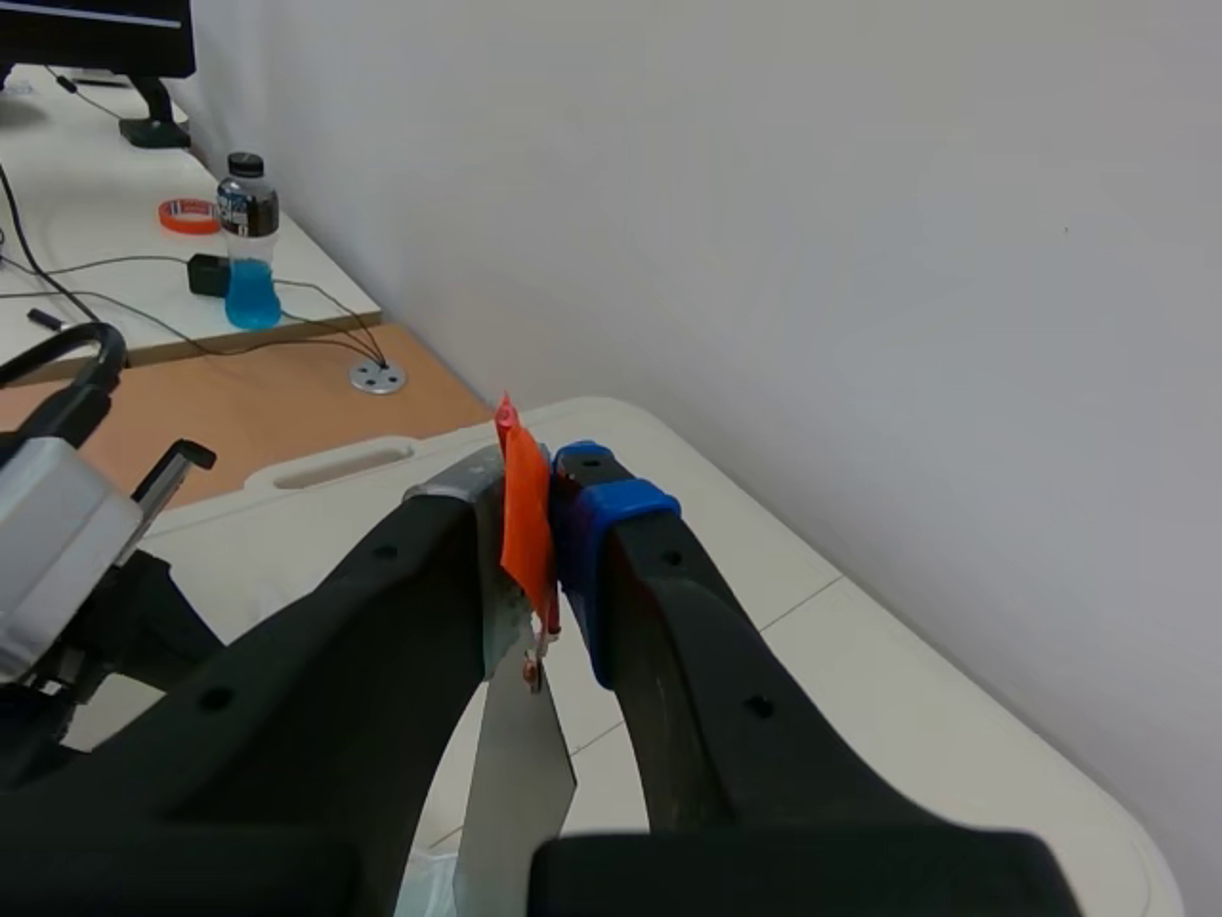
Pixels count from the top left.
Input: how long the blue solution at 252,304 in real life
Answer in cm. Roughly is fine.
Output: 9 cm
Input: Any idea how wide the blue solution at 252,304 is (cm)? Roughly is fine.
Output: 6 cm
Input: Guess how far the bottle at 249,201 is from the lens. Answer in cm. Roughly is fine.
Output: 89 cm
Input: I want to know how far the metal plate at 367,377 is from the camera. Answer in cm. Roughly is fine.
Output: 98 cm
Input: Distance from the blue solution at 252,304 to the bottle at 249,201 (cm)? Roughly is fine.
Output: 15 cm
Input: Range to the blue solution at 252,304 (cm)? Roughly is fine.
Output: 99 cm
